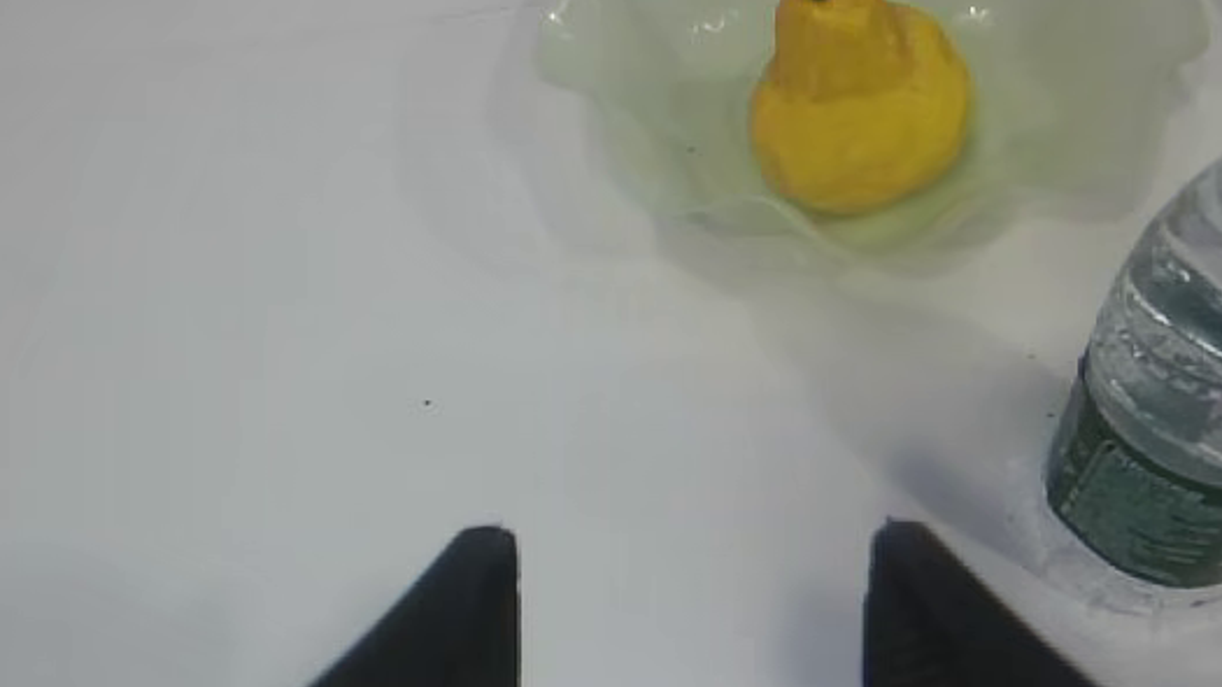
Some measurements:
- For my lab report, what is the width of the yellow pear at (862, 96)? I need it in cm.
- 6.6 centimetres
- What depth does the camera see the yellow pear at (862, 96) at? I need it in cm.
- 35.6 centimetres
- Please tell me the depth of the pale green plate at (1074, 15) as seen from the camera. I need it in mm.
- 415 millimetres
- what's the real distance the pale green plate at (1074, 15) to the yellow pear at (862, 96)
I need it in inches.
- 4.4 inches
